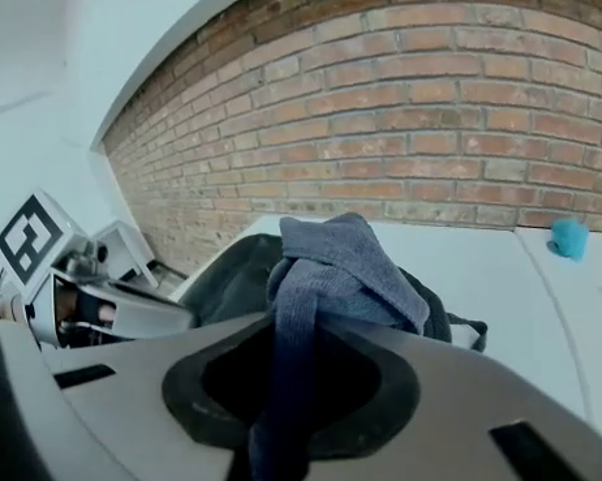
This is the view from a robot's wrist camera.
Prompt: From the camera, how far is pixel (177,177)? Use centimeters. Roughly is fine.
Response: About 89 cm.

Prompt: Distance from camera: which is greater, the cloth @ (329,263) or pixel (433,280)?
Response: Pixel (433,280).

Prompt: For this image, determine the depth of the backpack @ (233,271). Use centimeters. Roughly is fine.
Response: About 29 cm.

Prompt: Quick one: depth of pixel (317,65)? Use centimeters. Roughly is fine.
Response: About 38 cm.

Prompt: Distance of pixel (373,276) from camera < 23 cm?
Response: Yes.

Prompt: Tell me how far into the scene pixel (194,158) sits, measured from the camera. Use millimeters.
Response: About 753 mm.

